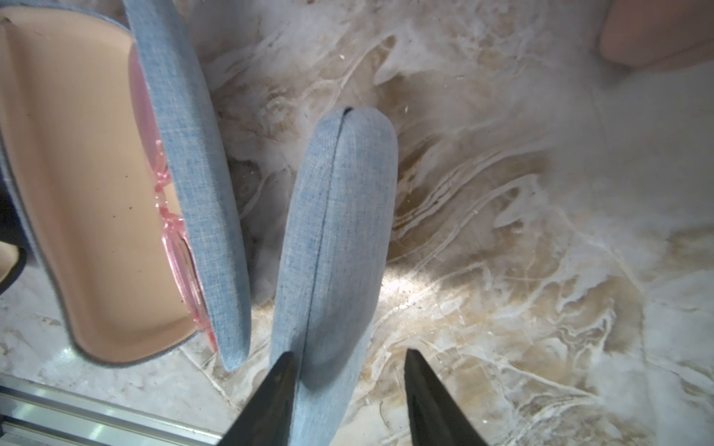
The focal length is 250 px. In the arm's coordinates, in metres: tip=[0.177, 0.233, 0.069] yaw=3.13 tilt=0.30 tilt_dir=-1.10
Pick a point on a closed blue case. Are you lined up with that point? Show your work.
Closed blue case: pixel (335, 232)
Where the gripper would land: (353, 364)
Offset right in the image ≈ -0.006 m
Offset up in the image ≈ 0.050 m
Image right, in the arm's axes = (cos(yaw), sin(yaw)) = (cos(3.13), sin(3.13)) = (-1.000, 0.012)
Image up, in the arm's axes = (-sin(yaw), cos(yaw)) = (-0.012, -1.000)
Move = offset right × image right + offset up × image up = -0.006 × (-1.000, 0.012) + 0.050 × (-0.012, -1.000) = (0.005, -0.050) m
Target = tip + move = (0.177, 0.233) + (0.005, -0.050) = (0.182, 0.183) m
Length of the move = √(0.005² + (-0.050)²) = 0.050 m
Lined up (within 0.02 m)? 0.050 ≥ 0.02, so no
